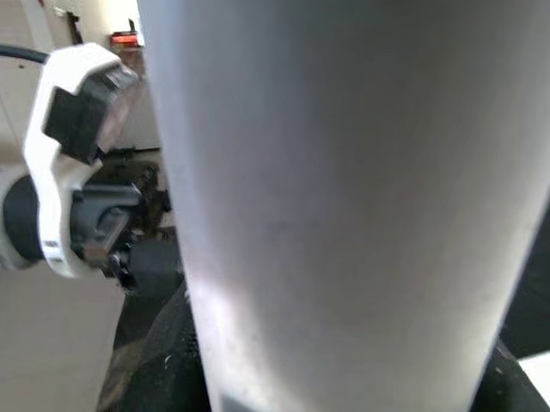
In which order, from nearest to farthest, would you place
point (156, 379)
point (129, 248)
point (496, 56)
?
1. point (496, 56)
2. point (156, 379)
3. point (129, 248)

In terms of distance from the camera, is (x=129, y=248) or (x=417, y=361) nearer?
(x=417, y=361)

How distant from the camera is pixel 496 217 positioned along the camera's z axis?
0.047 meters

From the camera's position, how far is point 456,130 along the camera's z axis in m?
0.042

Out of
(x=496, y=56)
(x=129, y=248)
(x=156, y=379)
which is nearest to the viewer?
(x=496, y=56)

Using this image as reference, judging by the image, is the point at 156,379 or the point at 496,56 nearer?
the point at 496,56

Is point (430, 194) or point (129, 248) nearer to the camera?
point (430, 194)

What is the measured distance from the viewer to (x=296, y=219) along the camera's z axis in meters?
0.048

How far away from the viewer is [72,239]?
16.2cm

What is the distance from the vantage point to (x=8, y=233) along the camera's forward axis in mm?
163

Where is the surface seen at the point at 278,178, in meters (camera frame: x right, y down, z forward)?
(0.000, -0.003, 0.046)

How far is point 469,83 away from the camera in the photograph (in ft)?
0.131

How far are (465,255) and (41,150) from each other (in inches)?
6.04

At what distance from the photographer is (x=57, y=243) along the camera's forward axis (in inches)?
6.42

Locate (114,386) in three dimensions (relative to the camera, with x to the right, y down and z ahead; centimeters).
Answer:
(-10.2, 11.5, 21.6)

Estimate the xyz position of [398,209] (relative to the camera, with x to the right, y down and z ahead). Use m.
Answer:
(0.016, 0.001, 0.046)

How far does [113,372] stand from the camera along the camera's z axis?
22.8 centimetres

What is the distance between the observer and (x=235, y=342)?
2.36 inches

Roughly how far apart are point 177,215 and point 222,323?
20 millimetres

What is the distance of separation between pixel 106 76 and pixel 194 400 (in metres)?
0.119

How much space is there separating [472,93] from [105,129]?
137mm

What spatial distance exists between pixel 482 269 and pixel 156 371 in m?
0.057

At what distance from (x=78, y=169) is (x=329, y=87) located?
0.150m
